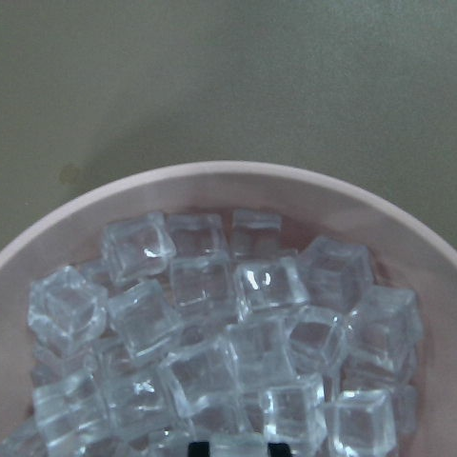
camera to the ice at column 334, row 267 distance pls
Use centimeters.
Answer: 17.2
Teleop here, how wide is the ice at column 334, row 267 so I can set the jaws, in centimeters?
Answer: 2.9
